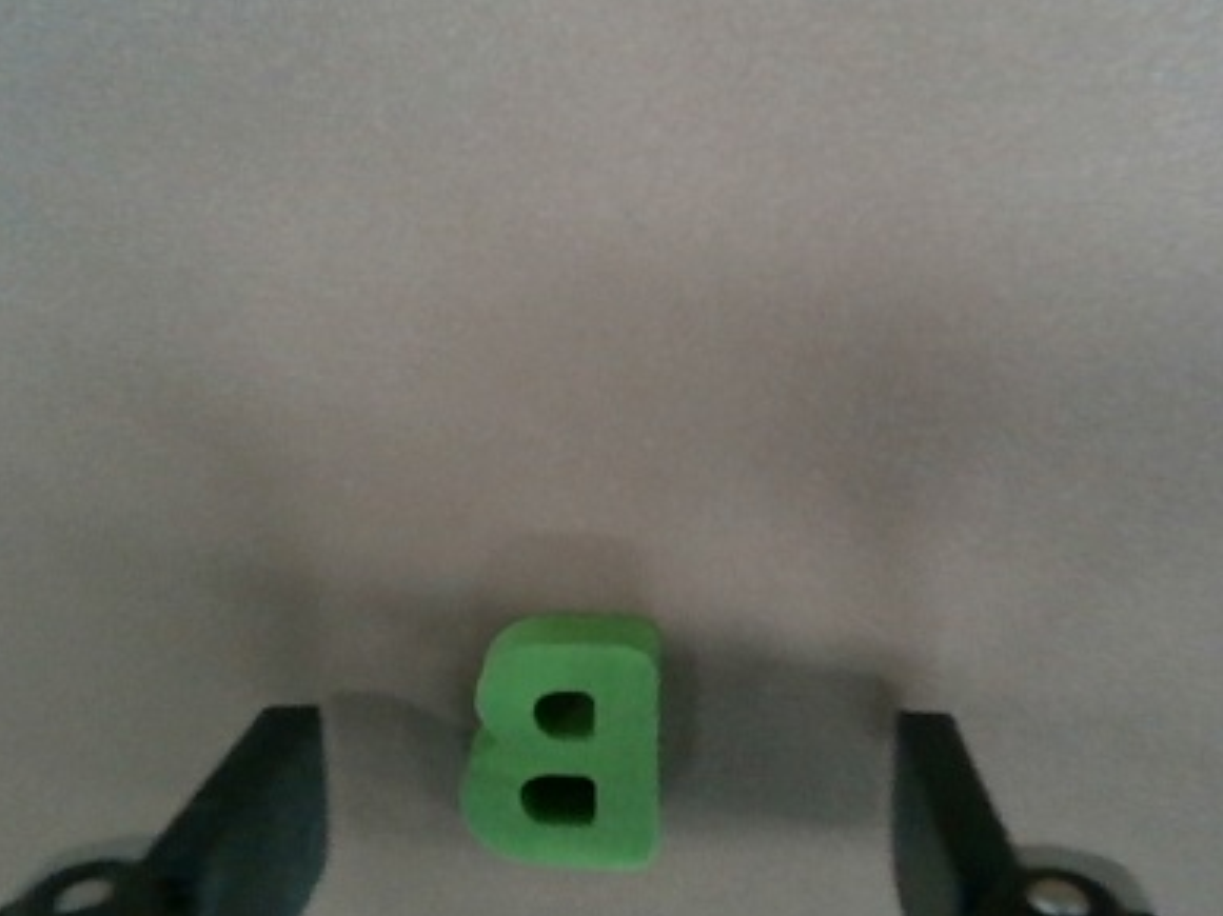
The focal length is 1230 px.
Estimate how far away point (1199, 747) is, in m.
0.155
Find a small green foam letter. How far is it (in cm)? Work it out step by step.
Position in the image: (564, 759)
Opposite edges: (560, 617), (560, 863)
Size in the image = 863 − 617 = 246 px
Actual size ≈ 3.2 cm
Distance from the camera = focal length × actual size ÷ size in the image = 1230 × 3.2 ÷ 246 = 16.0 cm
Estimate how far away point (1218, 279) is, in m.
0.142
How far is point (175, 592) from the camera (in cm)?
15.6
